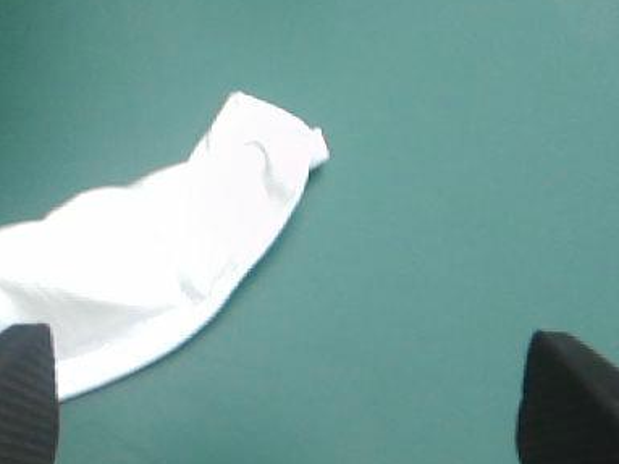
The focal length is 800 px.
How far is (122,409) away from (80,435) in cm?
2.2

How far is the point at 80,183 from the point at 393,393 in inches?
7.82

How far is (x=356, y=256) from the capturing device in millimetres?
432

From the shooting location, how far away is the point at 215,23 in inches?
18.33

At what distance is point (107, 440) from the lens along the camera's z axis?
15.41 inches

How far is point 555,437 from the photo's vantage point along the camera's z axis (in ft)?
0.367

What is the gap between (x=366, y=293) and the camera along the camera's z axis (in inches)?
16.76

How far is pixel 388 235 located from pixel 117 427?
6.72 inches

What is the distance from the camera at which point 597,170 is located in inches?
18.14

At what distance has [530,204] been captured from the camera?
451 millimetres

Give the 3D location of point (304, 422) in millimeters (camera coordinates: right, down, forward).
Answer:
(-3, 94, 403)

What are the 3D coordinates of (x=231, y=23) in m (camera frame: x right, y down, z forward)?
(-0.046, -0.124, 0.467)

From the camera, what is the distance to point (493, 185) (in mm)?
452

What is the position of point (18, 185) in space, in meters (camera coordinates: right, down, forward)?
(-0.156, -0.025, 0.424)

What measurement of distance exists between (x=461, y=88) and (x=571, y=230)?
0.102 m

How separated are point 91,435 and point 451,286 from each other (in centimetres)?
19.8

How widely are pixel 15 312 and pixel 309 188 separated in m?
0.166

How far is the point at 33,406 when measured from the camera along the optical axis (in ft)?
0.365
